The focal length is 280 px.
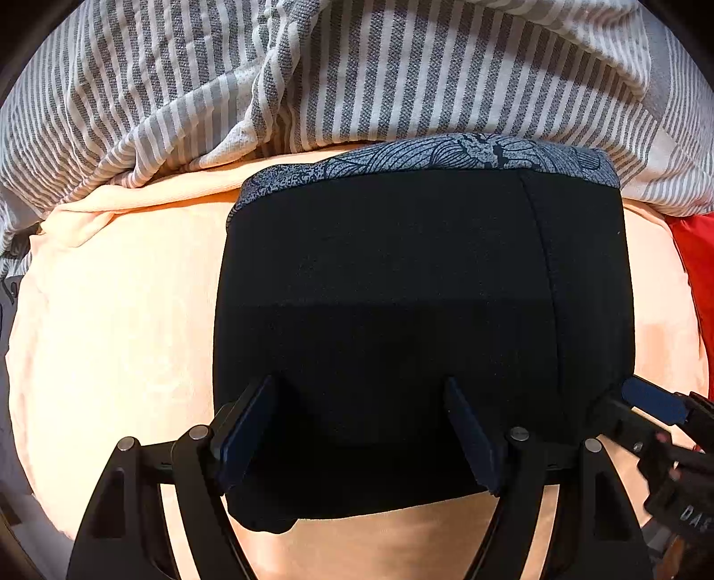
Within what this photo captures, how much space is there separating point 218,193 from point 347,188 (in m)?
0.150

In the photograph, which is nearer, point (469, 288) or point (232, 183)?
point (469, 288)

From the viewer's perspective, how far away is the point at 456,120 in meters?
0.156

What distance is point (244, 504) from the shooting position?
9.0 centimetres

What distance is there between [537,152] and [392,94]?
104mm

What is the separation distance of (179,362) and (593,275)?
0.277 m

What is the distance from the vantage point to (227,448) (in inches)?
2.50

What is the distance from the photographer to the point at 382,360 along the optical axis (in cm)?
10.8

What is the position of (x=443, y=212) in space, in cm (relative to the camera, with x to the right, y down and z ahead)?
(4.1, -4.4, 12.2)

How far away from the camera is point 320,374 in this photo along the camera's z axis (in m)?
0.108

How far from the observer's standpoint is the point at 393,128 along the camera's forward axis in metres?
0.169

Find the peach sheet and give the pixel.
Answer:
[112, 335]

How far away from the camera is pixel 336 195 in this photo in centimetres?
12.9

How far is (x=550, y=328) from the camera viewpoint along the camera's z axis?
104 millimetres

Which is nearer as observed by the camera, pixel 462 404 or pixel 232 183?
pixel 462 404

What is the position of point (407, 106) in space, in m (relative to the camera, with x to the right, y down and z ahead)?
(0.034, -0.137, 0.154)

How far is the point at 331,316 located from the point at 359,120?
0.149 m

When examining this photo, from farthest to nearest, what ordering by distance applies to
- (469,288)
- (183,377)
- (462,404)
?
(183,377) → (469,288) → (462,404)

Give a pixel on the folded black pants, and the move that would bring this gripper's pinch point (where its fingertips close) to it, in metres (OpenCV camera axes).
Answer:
(402,312), offset (0.018, -0.031, -0.019)
